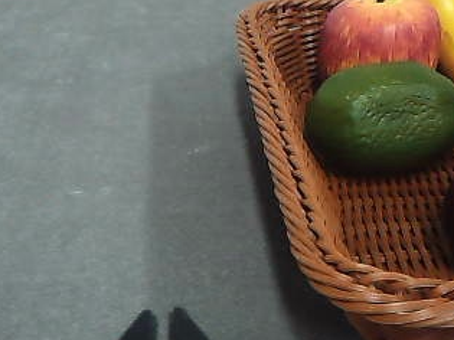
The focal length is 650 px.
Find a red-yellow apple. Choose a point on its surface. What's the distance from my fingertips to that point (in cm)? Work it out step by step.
Where the fingertips would meet: at (168, 329), depth ~ 12.3 cm
Red-yellow apple: at (379, 30), depth ~ 36.3 cm
Forward = object depth - fingertip depth = 36.3 - 12.3 = 24.0 cm
Right of the fingertips ~ 11.8 cm
Down from the fingertips ~ -10.8 cm
Total distance = sqrt(forward**2 + right**2 + down**2) = sqrt(24.0**2 + 11.8**2 + (-10.8)**2) = 28.8 cm
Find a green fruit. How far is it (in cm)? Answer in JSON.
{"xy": [388, 117], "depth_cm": 31.6}
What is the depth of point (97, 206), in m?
0.360
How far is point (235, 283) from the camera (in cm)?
30.2
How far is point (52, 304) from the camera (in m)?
0.297
